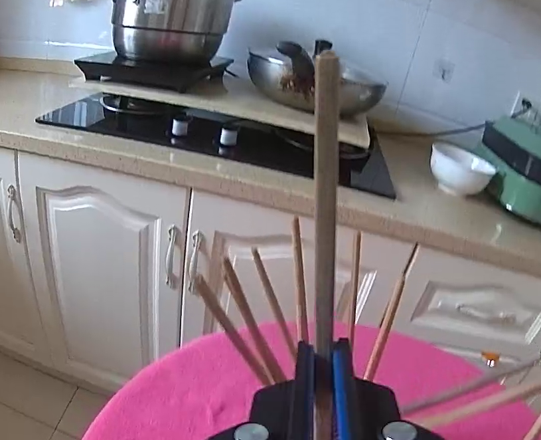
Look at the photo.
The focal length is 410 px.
Question: please estimate depth for the spot at (254, 179)
[centimetres] Roughly is fine. Say it as you would aloud.
Answer: Sixty-eight centimetres

Question: Estimate the camera's range to the spot at (390, 353). [centimetres] Roughly is fine. Say it as you would aloud.
Answer: Forty-nine centimetres

Question: Between the spot at (107, 268) and the spot at (262, 38), how much farther out is the latter (centimetres)? Roughly is fine. Say it as you would aloud.
Answer: Twenty-eight centimetres

Question: How far does the camera sit from the spot at (431, 103) (centimetres)? Roughly is fine. Say it as you would aloud.
Answer: One hundred nine centimetres

Question: Which is closer: the spot at (519, 240), the spot at (395, 108)?
Answer: The spot at (519, 240)

